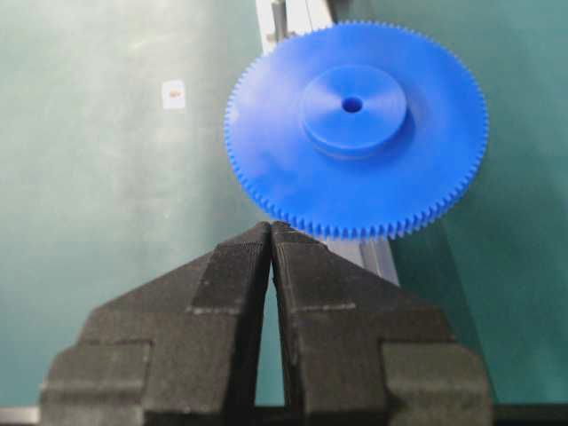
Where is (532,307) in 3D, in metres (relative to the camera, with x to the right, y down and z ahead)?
(0.156, 0.053, 0.355)

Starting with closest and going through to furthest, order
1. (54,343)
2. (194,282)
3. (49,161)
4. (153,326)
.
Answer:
(153,326) → (194,282) → (54,343) → (49,161)

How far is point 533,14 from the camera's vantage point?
0.494 meters

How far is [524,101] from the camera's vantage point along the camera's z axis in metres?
0.443

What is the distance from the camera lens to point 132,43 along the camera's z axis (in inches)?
20.63

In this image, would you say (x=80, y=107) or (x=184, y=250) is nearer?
(x=184, y=250)

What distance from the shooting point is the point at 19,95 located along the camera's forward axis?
0.502 m

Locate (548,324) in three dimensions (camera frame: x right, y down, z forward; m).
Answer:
(0.162, 0.062, 0.349)

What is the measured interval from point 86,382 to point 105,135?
427 millimetres

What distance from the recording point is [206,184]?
0.431 m

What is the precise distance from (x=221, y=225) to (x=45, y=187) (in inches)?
5.75

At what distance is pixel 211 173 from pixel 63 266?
0.125 m

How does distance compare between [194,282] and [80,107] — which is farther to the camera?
[80,107]

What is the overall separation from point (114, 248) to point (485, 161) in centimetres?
27.3

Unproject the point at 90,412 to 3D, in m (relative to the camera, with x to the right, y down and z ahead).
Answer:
(-0.021, 0.021, 0.064)

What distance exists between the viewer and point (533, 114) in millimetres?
435

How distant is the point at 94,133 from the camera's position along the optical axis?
469mm

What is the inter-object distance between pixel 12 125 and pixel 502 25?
423 mm

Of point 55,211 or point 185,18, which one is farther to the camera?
point 185,18

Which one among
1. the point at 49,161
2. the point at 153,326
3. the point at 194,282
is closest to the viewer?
the point at 153,326

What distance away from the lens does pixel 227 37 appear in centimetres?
51.6

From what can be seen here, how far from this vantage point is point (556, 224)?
0.385m
